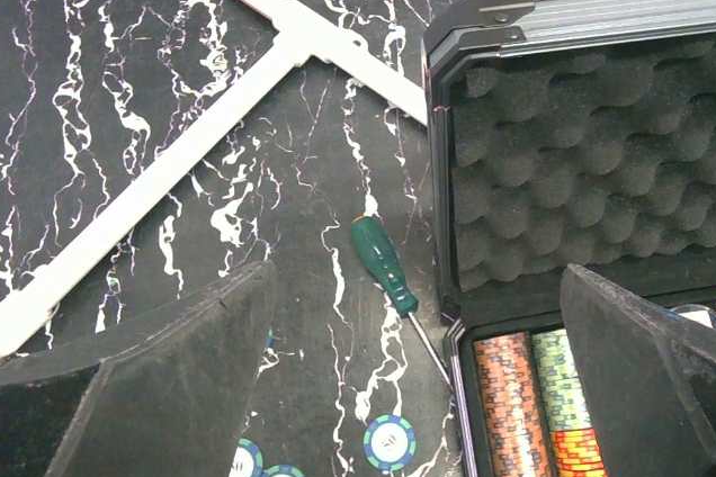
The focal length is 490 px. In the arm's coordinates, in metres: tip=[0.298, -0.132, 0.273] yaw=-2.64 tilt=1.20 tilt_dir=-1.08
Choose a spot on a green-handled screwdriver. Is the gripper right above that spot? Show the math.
Green-handled screwdriver: at (374, 245)
Going straight down, the gripper lands at: (417, 341)
Gap right in the picture ≈ -0.034 m
Gap up in the picture ≈ 0.073 m
Picture right, in the arm's axes = (cos(yaw), sin(yaw)) = (cos(-2.64), sin(-2.64)) = (-0.877, -0.481)
Picture up, in the arm's axes = (-sin(yaw), cos(yaw)) = (0.481, -0.877)
Move = gap right × picture right + gap up × picture up = -0.034 × (-0.877, -0.481) + 0.073 × (0.481, -0.877) = (0.065, -0.048) m
Goal = tip + move = (0.298, -0.132) + (0.065, -0.048) = (0.363, -0.180) m
Distance to move = √(0.065² + (-0.048)²) = 0.081 m
Lined up (within 0.02 m)? 0.081 ≥ 0.02, so no
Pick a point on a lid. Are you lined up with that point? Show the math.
Lid: at (669, 114)
Going straight down, the gripper lands at: (417, 341)
Gap right in the picture ≈ 0.126 m
Gap up in the picture ≈ 0.095 m
Picture right, in the arm's axes = (cos(yaw), sin(yaw)) = (cos(-2.64), sin(-2.64)) = (-0.877, -0.481)
Picture up, in the arm's axes = (-sin(yaw), cos(yaw)) = (0.481, -0.877)
Move = gap right × picture right + gap up × picture up = 0.126 × (-0.877, -0.481) + 0.095 × (0.481, -0.877) = (-0.065, -0.144) m
Goal = tip + move = (0.298, -0.132) + (-0.065, -0.144) = (0.233, -0.276) m
Distance to move = √((-0.065)² + (-0.144)²) = 0.158 m
Lined up (within 0.02 m)? 0.158 ≥ 0.02, so no
